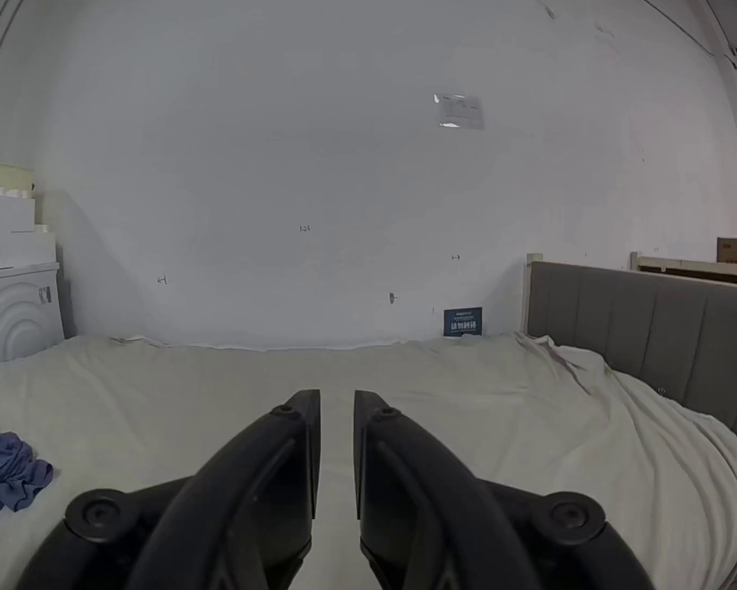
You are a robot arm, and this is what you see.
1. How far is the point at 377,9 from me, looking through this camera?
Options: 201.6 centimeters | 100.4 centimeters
100.4 centimeters
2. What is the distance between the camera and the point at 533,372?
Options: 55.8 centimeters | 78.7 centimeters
78.7 centimeters
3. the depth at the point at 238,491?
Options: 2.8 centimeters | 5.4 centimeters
5.4 centimeters
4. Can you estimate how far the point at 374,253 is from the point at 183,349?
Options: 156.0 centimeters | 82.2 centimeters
82.2 centimeters
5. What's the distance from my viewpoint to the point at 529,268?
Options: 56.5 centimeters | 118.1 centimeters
118.1 centimeters
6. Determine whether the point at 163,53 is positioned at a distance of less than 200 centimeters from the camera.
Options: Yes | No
Yes
